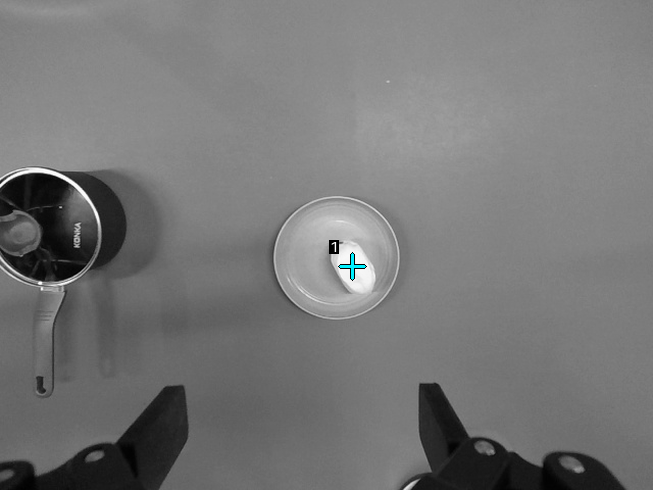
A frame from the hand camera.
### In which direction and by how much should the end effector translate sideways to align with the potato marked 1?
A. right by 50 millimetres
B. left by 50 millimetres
A.

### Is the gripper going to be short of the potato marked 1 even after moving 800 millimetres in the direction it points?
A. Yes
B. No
B.

